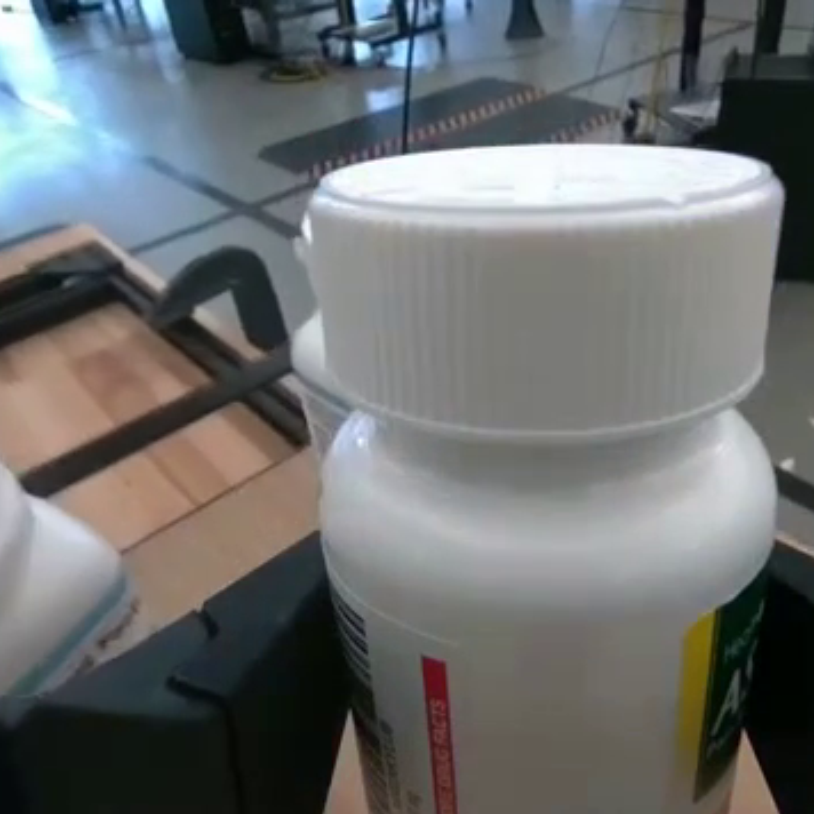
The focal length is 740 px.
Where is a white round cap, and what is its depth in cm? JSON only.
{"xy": [540, 275], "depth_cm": 5.9}
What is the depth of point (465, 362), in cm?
6.3
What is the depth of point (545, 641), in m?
0.07
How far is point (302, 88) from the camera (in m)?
4.27
